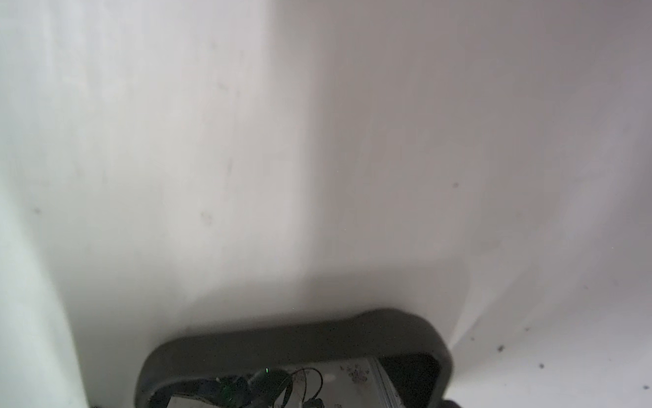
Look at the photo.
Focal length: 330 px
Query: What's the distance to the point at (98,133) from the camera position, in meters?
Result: 0.049 meters
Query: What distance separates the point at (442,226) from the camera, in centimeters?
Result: 7.5 centimeters
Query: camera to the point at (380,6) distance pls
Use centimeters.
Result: 5.2 centimeters
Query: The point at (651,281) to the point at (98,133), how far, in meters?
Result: 0.127 meters
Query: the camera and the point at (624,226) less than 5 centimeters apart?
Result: no
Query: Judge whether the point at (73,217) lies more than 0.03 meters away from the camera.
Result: yes
